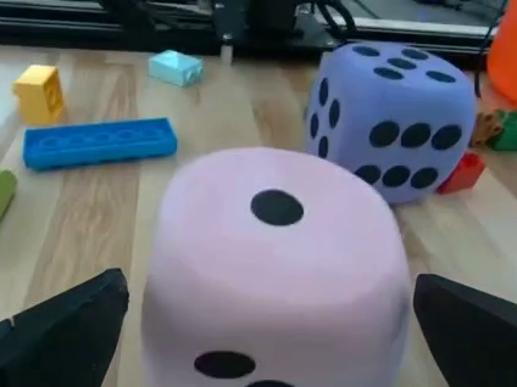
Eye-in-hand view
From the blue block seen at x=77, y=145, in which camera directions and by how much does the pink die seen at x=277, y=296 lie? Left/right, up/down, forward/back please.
right: 11.3 cm; down: 6.7 cm; back: 15.7 cm
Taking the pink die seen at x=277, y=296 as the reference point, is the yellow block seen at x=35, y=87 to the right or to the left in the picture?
left
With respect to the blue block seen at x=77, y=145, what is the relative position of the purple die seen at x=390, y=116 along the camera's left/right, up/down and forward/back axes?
right: 18.6 cm; up: 0.8 cm; back: 4.2 cm
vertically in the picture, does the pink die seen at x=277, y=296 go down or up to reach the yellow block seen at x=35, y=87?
up
